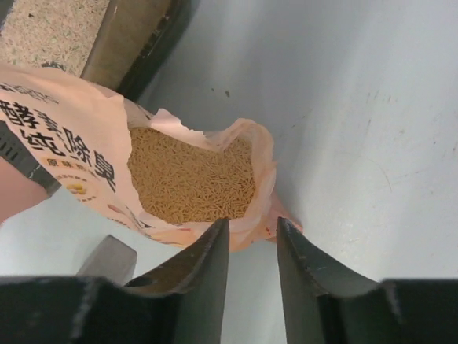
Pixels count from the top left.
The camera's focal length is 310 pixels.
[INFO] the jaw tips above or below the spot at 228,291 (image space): above
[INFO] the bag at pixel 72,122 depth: 174 mm
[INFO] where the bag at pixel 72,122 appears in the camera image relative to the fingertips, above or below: above
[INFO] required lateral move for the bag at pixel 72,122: left
